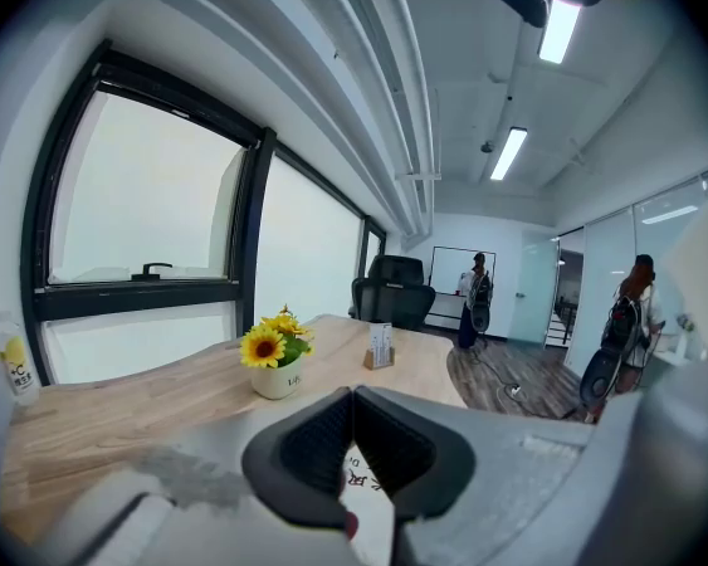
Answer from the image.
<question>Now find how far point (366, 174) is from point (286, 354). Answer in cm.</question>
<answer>157.7 cm</answer>
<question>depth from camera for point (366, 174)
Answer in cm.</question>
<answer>149.8 cm</answer>
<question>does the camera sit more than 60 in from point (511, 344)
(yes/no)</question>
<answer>Yes</answer>
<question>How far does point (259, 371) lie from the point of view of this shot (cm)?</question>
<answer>36.3 cm</answer>
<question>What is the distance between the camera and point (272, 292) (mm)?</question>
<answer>1138 mm</answer>
